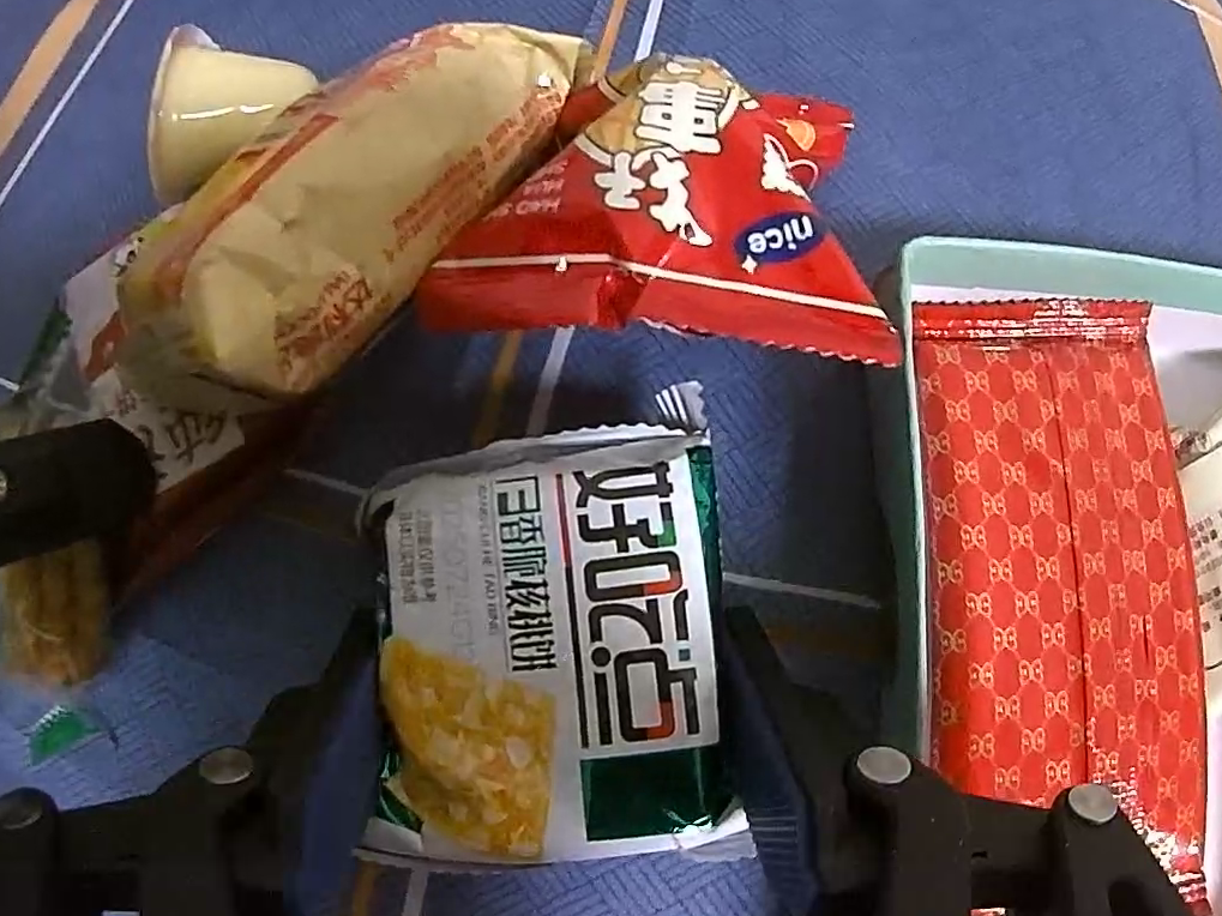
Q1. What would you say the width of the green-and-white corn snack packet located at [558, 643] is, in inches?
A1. around 1.9 inches

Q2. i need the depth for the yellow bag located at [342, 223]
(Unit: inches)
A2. around 3.8 inches

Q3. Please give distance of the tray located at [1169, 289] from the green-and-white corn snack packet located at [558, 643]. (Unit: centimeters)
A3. around 13.6 centimeters

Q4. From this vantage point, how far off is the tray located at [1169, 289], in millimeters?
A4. around 106 millimeters

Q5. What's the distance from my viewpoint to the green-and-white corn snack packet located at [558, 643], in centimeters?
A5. around 9.9 centimeters

